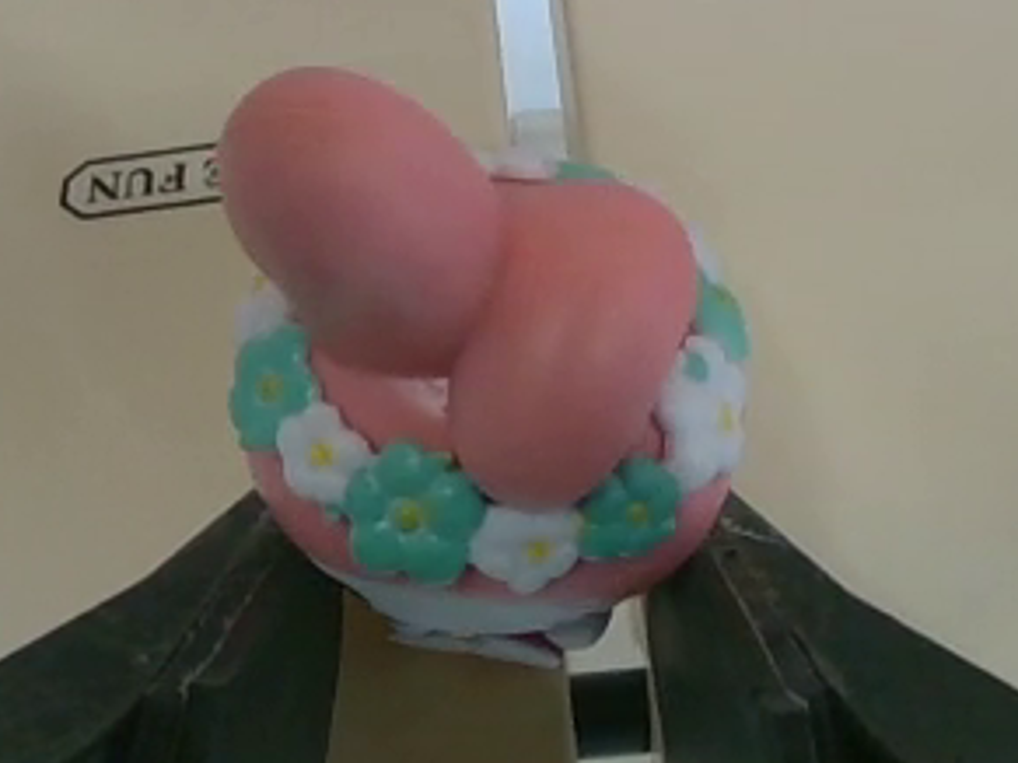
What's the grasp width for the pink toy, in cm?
approximately 4.1 centimeters
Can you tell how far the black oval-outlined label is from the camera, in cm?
approximately 18.4 centimeters
